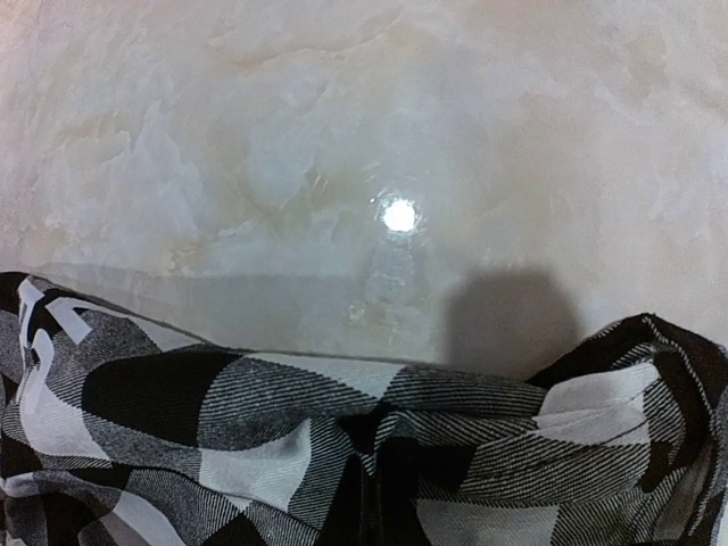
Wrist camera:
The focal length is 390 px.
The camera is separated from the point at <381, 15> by 4 in.
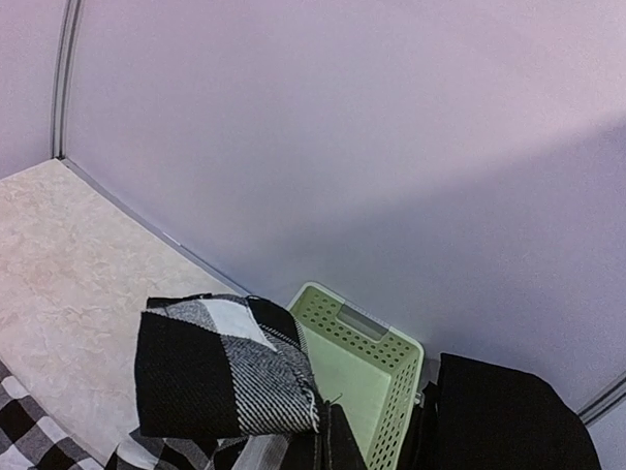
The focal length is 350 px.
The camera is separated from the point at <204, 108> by 19 in.
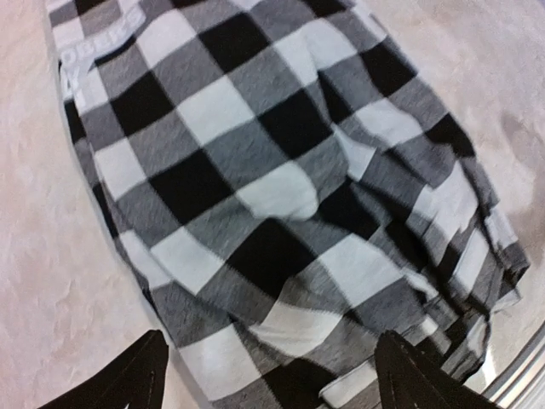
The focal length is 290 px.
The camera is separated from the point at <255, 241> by 6 in.
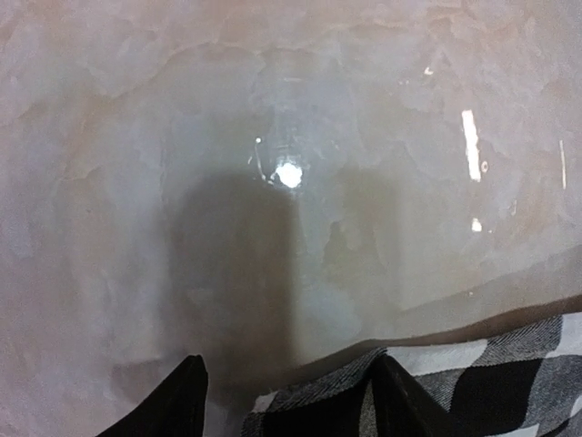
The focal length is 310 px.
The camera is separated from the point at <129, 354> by 4 in.
